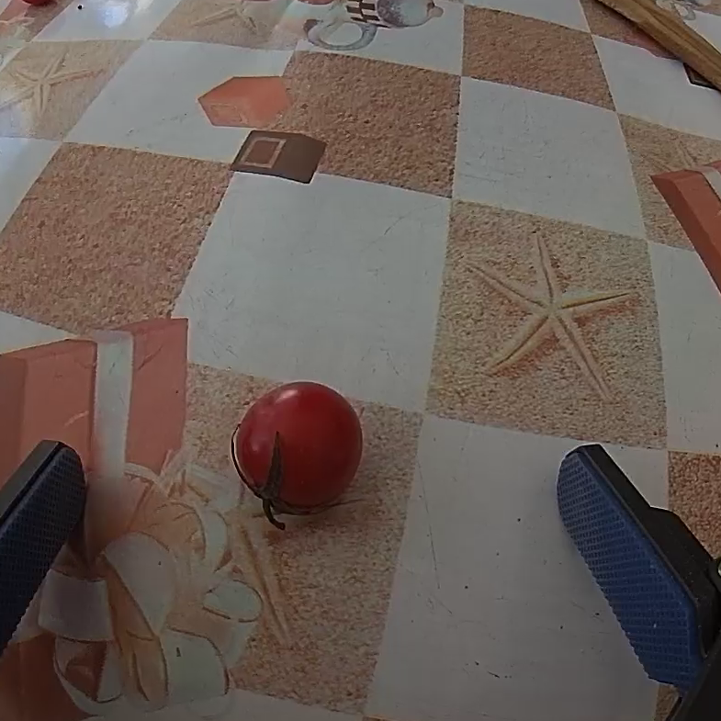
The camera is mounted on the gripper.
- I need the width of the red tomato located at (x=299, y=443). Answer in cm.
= 2.4
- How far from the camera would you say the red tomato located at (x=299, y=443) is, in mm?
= 96
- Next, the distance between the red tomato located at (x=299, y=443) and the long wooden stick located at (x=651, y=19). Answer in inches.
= 10.0
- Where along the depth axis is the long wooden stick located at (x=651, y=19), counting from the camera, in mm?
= 216
